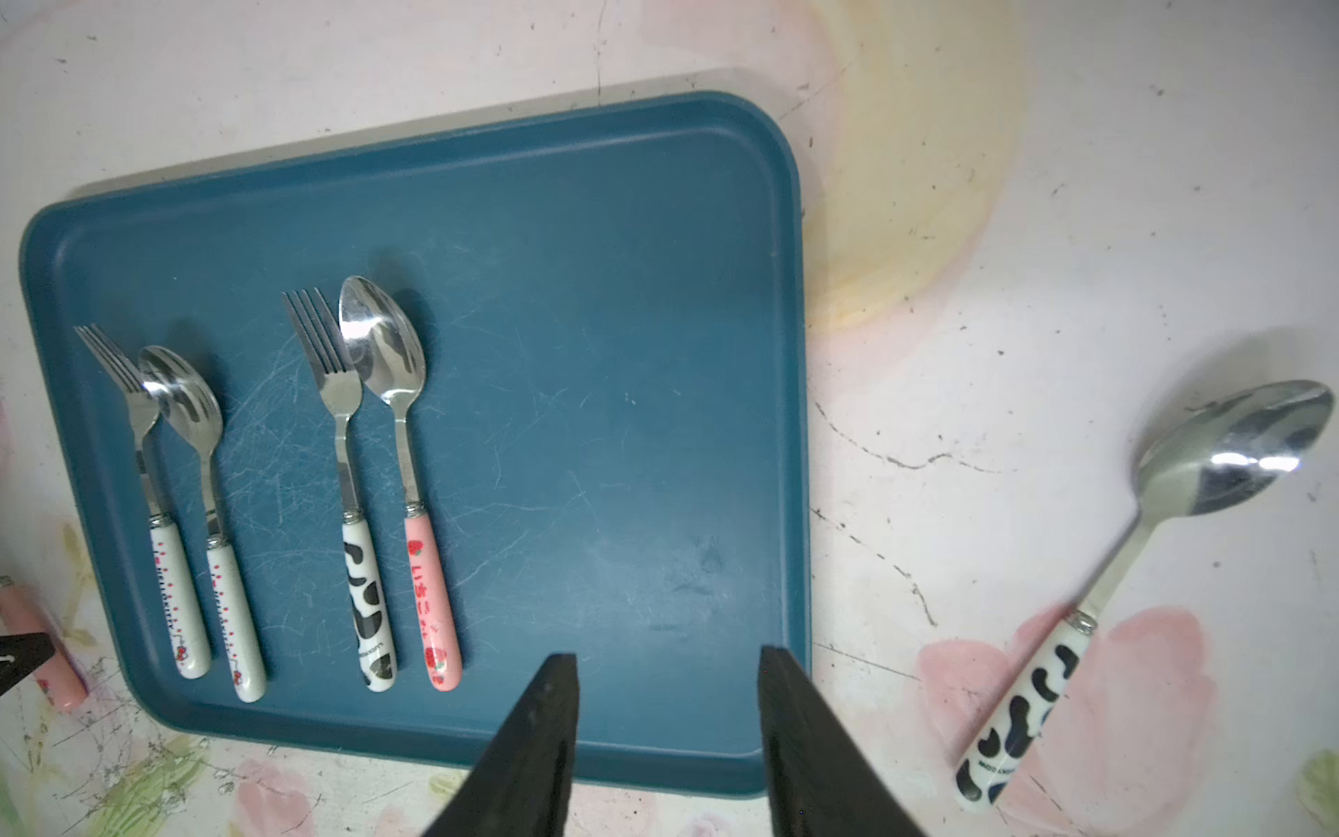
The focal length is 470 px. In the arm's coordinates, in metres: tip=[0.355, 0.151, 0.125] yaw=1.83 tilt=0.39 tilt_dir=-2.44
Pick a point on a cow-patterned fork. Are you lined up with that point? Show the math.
Cow-patterned fork: pixel (309, 312)
Where the gripper would land: (709, 509)
Gap right in the picture ≈ -0.187 m
Gap up in the picture ≈ 0.078 m
Picture right, in the arm's axes = (cos(yaw), sin(yaw)) = (cos(1.83), sin(1.83)) = (-0.256, 0.967)
Picture up, in the arm's axes = (-sin(yaw), cos(yaw)) = (-0.967, -0.256)
Move = gap right × picture right + gap up × picture up = -0.187 × (-0.256, 0.967) + 0.078 × (-0.967, -0.256) = (-0.028, -0.201) m
Goal = tip + move = (0.355, 0.151) + (-0.028, -0.201) = (0.327, -0.050) m
Length of the move = √((-0.028)² + (-0.201)²) = 0.203 m
Lined up (within 0.02 m)? 0.203 ≥ 0.02, so no
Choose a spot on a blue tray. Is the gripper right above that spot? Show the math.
Blue tray: pixel (583, 248)
Where the gripper would land: (709, 509)
Gap right in the picture ≈ -0.054 m
Gap up in the picture ≈ 0.101 m
Picture right, in the arm's axes = (cos(yaw), sin(yaw)) = (cos(1.83), sin(1.83)) = (-0.256, 0.967)
Picture up, in the arm's axes = (-sin(yaw), cos(yaw)) = (-0.967, -0.256)
Move = gap right × picture right + gap up × picture up = -0.054 × (-0.256, 0.967) + 0.101 × (-0.967, -0.256) = (-0.084, -0.078) m
Goal = tip + move = (0.355, 0.151) + (-0.084, -0.078) = (0.271, 0.073) m
Length of the move = √((-0.084)² + (-0.078)²) = 0.115 m
Lined up (within 0.02 m)? 0.115 ≥ 0.02, so no
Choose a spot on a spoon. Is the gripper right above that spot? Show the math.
Spoon: pixel (174, 381)
Where the gripper would land: (709, 509)
Gap right in the picture ≈ -0.259 m
Gap up in the picture ≈ 0.046 m
Picture right, in the arm's axes = (cos(yaw), sin(yaw)) = (cos(1.83), sin(1.83)) = (-0.256, 0.967)
Picture up, in the arm's axes = (-sin(yaw), cos(yaw)) = (-0.967, -0.256)
Move = gap right × picture right + gap up × picture up = -0.259 × (-0.256, 0.967) + 0.046 × (-0.967, -0.256) = (0.022, -0.262) m
Goal = tip + move = (0.355, 0.151) + (0.022, -0.262) = (0.377, -0.111) m
Length of the move = √(0.022² + (-0.262)²) = 0.263 m
Lined up (within 0.02 m)? 0.263 ≥ 0.02, so no
